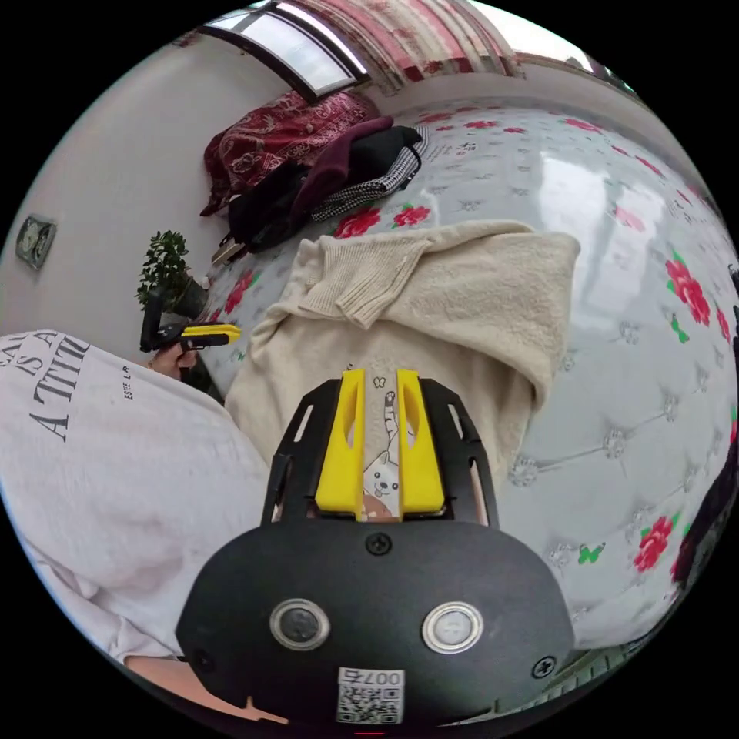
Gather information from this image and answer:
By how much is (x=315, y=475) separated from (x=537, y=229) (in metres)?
0.443

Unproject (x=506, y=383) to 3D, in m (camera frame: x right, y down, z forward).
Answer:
(0.150, 0.007, 0.210)

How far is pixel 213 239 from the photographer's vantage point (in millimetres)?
989

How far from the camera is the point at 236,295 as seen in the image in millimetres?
700

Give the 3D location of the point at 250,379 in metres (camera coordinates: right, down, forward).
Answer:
(-0.263, 0.003, 0.430)

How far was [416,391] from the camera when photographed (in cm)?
9.9

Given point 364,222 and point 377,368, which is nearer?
point 377,368

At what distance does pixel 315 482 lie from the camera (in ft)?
0.213

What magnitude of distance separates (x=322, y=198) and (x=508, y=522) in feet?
2.482

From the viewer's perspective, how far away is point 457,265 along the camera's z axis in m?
0.239

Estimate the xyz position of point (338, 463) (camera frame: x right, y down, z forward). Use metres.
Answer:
(-0.011, 0.030, 0.071)

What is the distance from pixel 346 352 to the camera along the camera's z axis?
0.318 m

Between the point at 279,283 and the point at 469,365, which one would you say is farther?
the point at 279,283

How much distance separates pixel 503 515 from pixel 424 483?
0.205 meters

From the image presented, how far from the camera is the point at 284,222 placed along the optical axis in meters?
0.555

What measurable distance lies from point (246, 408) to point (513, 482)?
1.535 ft

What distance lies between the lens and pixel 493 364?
223 millimetres

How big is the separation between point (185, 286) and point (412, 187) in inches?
40.26

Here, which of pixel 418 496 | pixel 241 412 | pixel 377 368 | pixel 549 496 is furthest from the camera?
pixel 241 412

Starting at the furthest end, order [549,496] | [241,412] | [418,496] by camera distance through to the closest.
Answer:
1. [241,412]
2. [549,496]
3. [418,496]

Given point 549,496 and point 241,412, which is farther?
point 241,412

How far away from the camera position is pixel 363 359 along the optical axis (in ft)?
0.978
